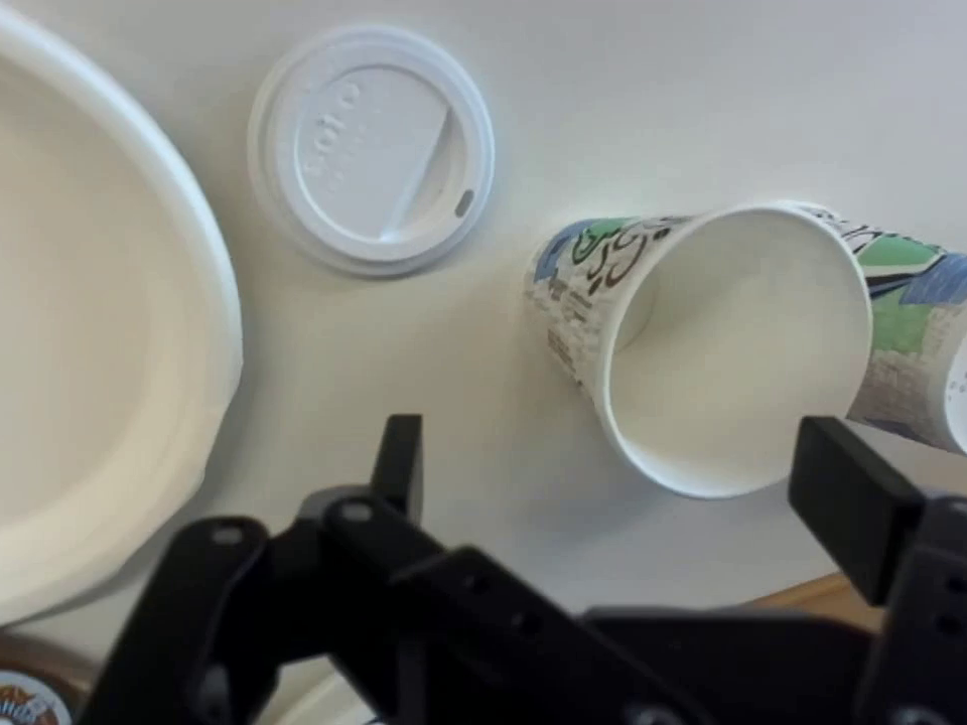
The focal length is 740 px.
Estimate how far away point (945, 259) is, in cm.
24.3
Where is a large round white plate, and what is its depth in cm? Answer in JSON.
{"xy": [31, 300], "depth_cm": 26.3}
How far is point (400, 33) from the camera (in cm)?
26.4
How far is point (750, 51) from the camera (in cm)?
30.5
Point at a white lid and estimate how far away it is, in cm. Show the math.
Pixel: (371, 137)
Endpoints: (282, 58), (462, 238)
Span in pixels = sqrt((462 - 282)^2 + (238 - 58)^2) = 255 px
True span ≈ 8.9 cm
Depth = focal length * true span / span in pixels = 740 * 8.9 / 255 = 25.8 cm
